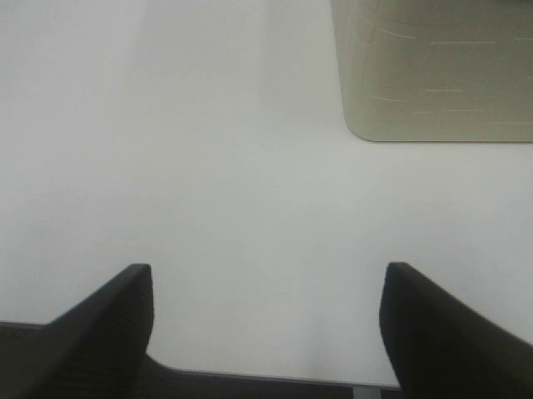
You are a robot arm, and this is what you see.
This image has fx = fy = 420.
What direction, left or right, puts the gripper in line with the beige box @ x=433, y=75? Right
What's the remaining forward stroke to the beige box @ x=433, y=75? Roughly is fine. About 23 centimeters
